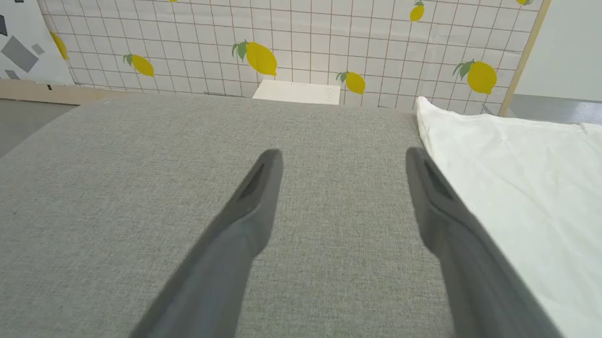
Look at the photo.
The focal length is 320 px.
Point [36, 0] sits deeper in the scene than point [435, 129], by 52.0 centimeters.
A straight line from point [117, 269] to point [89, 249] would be 2.8 centimeters long.
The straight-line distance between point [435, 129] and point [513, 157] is 7.6 centimeters.
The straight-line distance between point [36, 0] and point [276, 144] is 96.3 centimeters.
